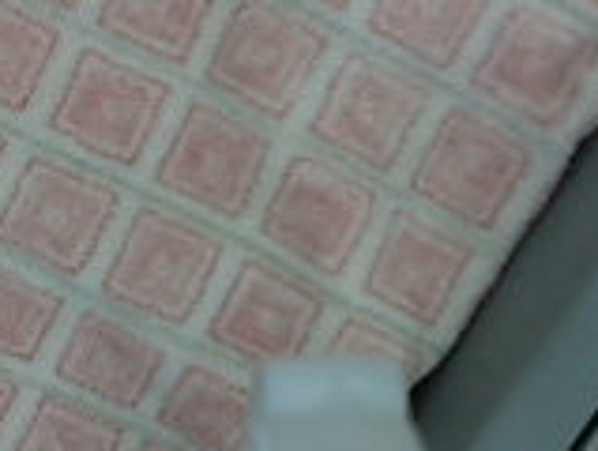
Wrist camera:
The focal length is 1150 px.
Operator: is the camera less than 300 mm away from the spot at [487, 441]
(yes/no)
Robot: Yes
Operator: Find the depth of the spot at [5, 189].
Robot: 206 mm
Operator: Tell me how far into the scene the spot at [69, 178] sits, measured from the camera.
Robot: 208 mm
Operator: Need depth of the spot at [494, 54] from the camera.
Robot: 209 mm
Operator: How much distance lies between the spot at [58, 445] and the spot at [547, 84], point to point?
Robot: 115 mm
